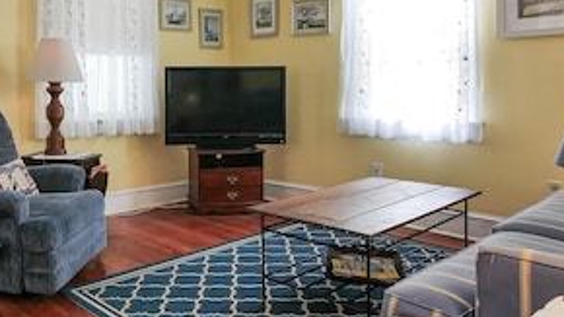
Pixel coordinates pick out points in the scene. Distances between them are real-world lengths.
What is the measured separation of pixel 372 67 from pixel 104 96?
87.9 inches

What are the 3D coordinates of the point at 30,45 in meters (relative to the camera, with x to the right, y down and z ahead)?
(-1.95, -0.87, 3.55)

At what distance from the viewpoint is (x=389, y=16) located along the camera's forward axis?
4220 millimetres

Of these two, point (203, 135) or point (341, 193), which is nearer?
point (341, 193)

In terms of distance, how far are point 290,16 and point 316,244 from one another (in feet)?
7.31

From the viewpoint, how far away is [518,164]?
398 cm

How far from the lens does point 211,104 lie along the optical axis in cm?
453

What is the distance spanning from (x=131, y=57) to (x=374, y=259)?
8.47 feet

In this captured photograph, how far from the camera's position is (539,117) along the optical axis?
3.87 metres

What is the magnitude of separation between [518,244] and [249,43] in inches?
139

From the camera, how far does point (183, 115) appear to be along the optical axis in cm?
446

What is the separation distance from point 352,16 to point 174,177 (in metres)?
2.18

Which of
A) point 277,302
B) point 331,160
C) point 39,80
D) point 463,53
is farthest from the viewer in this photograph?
point 331,160

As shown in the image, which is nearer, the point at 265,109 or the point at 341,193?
the point at 341,193

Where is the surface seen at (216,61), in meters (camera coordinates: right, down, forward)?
(-0.69, -1.03, 5.24)

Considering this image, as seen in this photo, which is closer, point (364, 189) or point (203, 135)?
point (364, 189)

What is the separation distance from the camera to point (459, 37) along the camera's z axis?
13.1 feet

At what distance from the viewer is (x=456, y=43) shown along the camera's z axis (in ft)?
13.1

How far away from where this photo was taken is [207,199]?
444cm

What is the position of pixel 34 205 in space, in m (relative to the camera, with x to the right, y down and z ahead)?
(-1.42, 0.28, 2.71)

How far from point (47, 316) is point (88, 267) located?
0.68m

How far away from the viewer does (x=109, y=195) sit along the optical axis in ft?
14.0

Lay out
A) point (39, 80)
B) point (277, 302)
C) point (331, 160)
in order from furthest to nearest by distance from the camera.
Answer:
point (331, 160) > point (39, 80) > point (277, 302)
